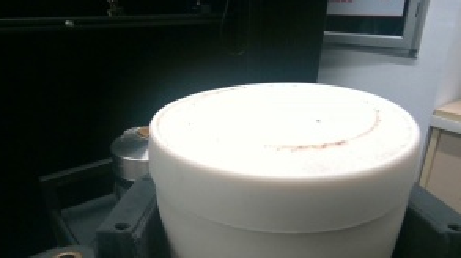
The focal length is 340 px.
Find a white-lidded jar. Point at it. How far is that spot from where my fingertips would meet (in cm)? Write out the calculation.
Where the fingertips would meet: at (267, 189), depth ≈ 11.2 cm
White-lidded jar: at (283, 158), depth ≈ 6.1 cm
Forward = object depth - fingertip depth = 6.1 - 11.2 = -5.1 cm
Right of the fingertips ≈ -0.1 cm
Down from the fingertips ≈ -0.9 cm
Straight-line distance = √(forward² + right² + down²) = √((-5.1)² + (-0.1)² + (-0.9)²) = 5.2 cm
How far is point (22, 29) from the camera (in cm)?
98.1
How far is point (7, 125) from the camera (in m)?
1.055
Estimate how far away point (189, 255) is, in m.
0.070
